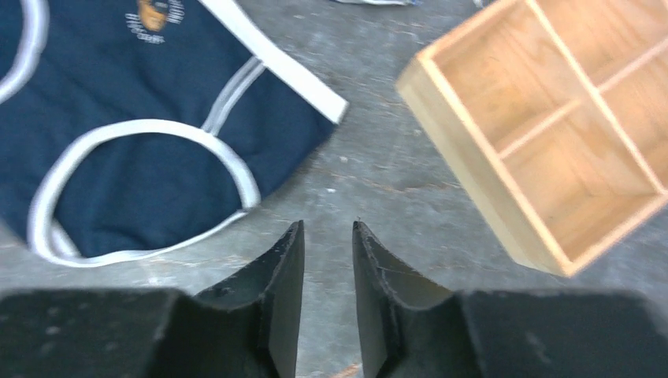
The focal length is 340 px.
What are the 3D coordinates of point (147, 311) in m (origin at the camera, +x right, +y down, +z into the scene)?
(-0.018, 0.012, 0.033)

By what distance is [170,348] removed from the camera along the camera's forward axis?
3.3cm

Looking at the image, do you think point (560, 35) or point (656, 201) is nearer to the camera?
point (656, 201)

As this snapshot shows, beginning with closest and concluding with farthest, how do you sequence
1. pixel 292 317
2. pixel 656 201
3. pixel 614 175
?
pixel 292 317, pixel 656 201, pixel 614 175

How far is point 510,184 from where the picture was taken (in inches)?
7.74

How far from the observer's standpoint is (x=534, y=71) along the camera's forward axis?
228 millimetres

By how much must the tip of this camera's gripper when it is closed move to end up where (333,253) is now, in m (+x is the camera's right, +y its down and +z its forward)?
(0.003, 0.028, 0.092)

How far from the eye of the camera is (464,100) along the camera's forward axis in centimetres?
25.0

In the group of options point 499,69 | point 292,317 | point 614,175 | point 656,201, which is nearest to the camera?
point 292,317

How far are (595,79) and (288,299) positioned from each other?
0.797 feet

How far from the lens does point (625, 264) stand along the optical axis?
0.258 metres

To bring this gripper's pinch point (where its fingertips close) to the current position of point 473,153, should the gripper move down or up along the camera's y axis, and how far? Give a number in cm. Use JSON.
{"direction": "up", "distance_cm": 3.9}

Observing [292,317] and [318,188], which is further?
[318,188]

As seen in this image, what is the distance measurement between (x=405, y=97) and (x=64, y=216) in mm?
249

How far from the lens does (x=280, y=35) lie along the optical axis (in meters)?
0.245

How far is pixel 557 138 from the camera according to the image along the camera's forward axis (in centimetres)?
24.7

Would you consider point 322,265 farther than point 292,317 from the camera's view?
Yes

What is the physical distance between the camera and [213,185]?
236mm

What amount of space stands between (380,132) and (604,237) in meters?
0.152

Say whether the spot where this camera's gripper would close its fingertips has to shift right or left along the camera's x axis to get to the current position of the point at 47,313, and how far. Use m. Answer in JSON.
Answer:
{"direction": "left", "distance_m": 0.026}

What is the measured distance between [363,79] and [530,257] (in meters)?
0.167

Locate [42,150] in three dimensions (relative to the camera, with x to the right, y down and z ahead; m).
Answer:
(-0.196, -0.027, 0.228)

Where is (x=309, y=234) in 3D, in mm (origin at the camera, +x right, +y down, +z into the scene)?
(-16, 31, 240)

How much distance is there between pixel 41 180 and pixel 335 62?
0.711 feet

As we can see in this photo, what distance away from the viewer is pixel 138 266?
0.760 feet

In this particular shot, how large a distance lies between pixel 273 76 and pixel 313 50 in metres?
0.035

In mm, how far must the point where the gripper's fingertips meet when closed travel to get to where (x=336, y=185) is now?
96
